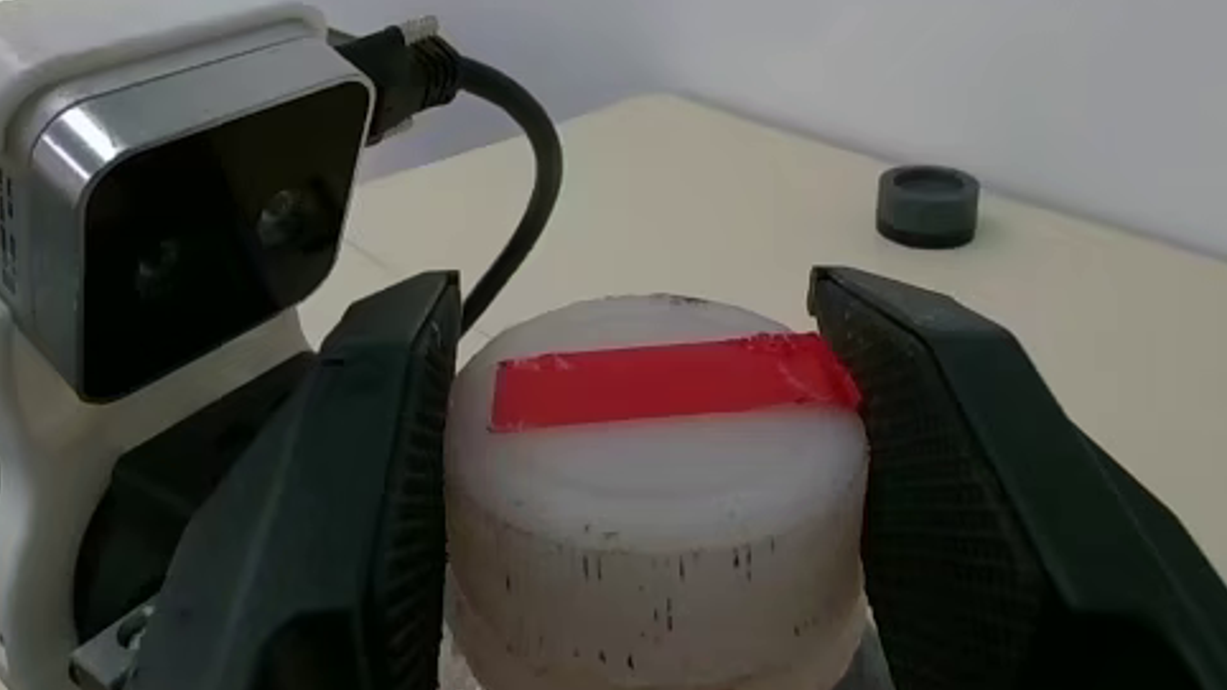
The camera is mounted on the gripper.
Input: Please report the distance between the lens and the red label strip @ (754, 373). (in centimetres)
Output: Looks like 8.7 centimetres.
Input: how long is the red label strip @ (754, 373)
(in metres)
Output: 0.030 metres, roughly.
